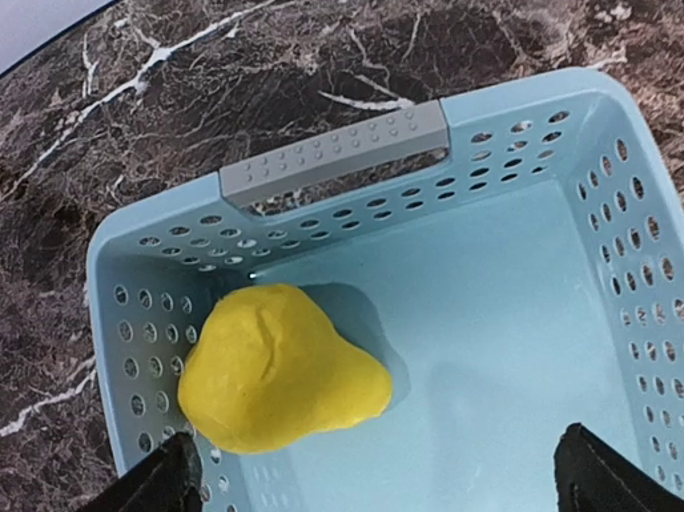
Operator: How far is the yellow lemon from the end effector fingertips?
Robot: Approximately 7.0 cm
